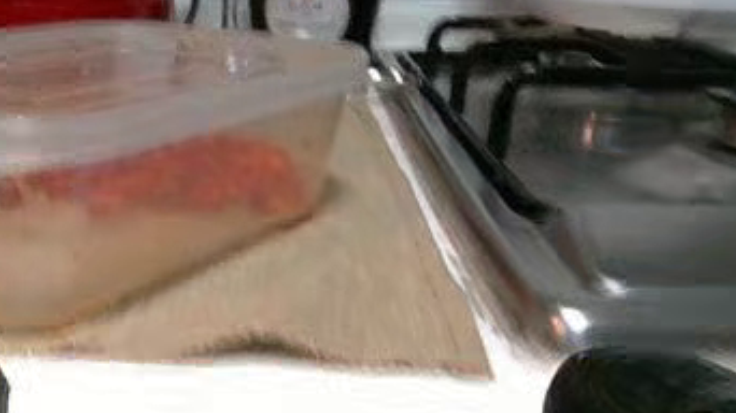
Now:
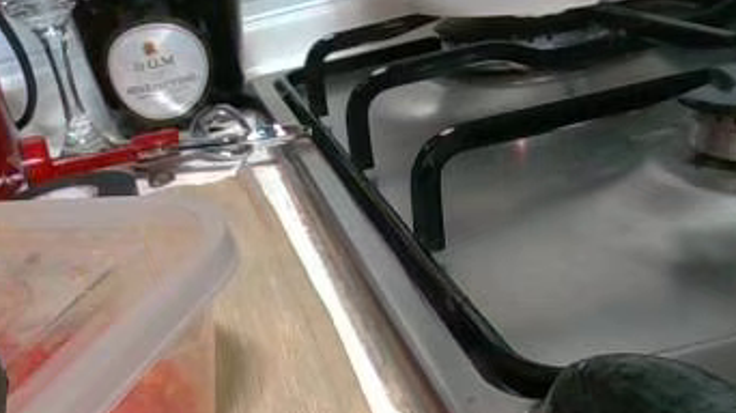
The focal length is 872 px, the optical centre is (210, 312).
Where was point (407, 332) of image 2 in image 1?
[464, 186]
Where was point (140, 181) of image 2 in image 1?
hidden
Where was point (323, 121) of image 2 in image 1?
[431, 81]
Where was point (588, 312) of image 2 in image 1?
[596, 201]
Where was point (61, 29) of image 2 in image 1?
out of view
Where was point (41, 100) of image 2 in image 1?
[201, 17]
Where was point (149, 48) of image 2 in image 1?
out of view
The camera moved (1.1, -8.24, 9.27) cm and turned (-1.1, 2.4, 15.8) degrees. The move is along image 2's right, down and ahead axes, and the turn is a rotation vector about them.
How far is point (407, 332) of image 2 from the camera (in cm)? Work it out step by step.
In image 1: (464, 186)
Lens distortion: small
Without the rotation = (464, 186) rotated by (1.1, -2.4, -15.8) degrees = (380, 111)
Shift in y = 111 − 332 = -221 px
Pixels from centre = 111 − 312 = -201 px
Depth = (focal length × move down − pixels from centre × move ahead) / shift = (872 × (-8.24) − (-201) × 9.27) / (-221) = (-7185.28 − (-1863.27)) / (-221) = -5322.01 / (-221) = 24.1 cm
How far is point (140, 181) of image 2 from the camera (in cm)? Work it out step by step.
In image 1: hidden, so can't triangulate
Depth ≈ 42.6 cm
